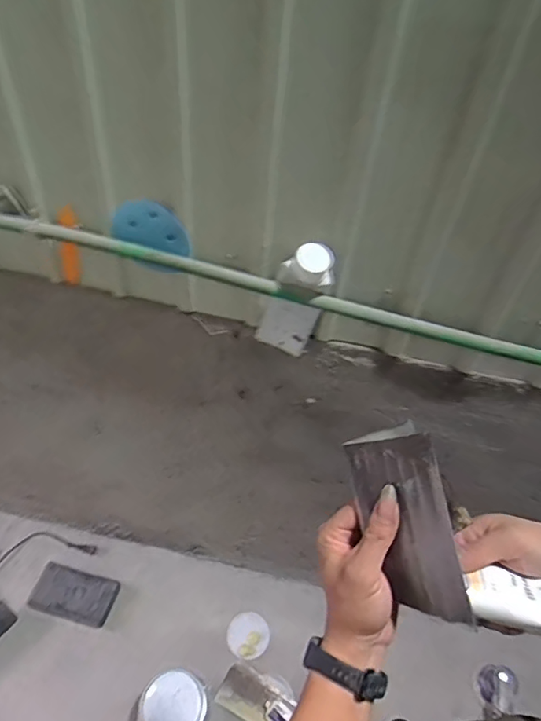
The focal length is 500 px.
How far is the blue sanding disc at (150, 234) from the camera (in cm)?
73.3
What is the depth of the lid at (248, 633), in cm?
137.8
